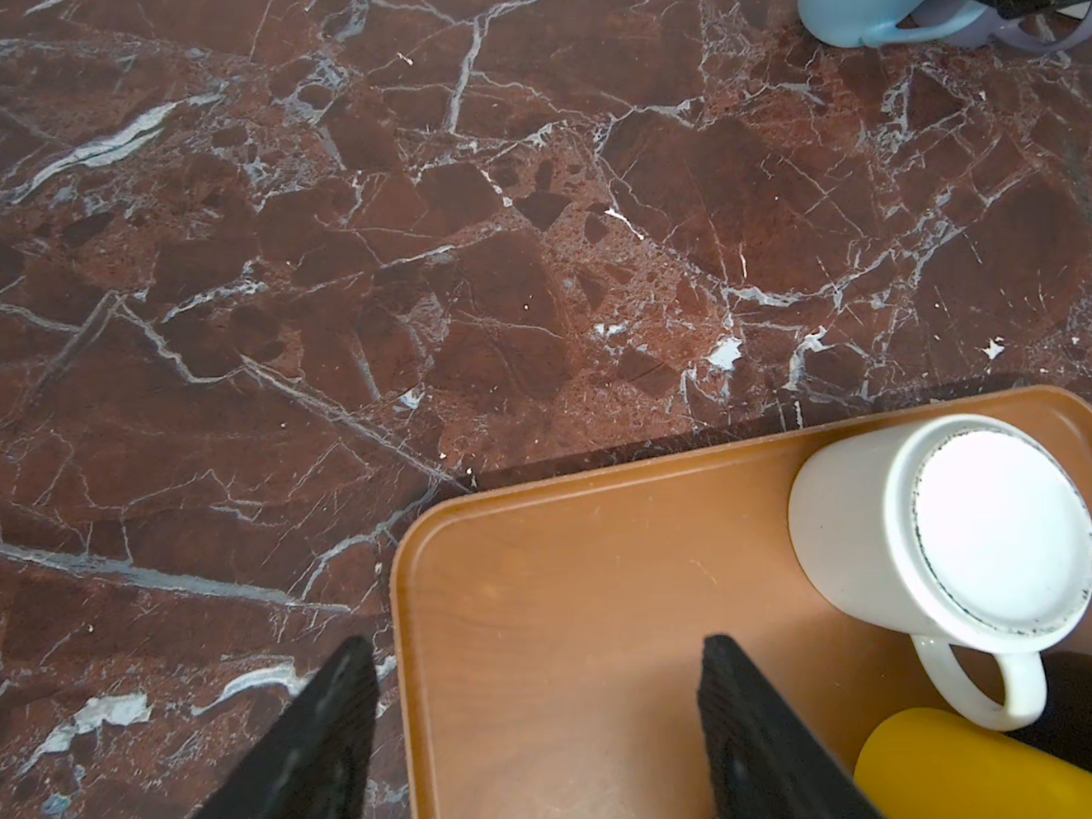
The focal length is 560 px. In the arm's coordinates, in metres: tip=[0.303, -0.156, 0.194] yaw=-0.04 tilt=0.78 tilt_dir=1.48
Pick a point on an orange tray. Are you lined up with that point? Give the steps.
Orange tray: pixel (522, 613)
Where the gripper would land if lowered straight down: (514, 591)
Offset right in the picture ≈ 0.004 m
Offset up in the picture ≈ -0.009 m
Picture right, in the arm's axes = (cos(yaw), sin(yaw)) = (cos(-0.04), sin(-0.04)) = (0.999, -0.040)
Picture up, in the arm's axes = (-sin(yaw), cos(yaw)) = (0.040, 0.999)
Move = offset right * picture right + offset up * picture up = 0.004 * (0.999, -0.040) + (-0.009) * (0.040, 0.999) = (0.004, -0.009) m
New position = tip + move = (0.303, -0.156) + (0.004, -0.009) = (0.307, -0.165) m
Length of the move = sqrt(0.004^2 + (-0.009)^2) = 0.010 m
Lined up (within 0.02 m)? 0.010 < 0.02, so yes
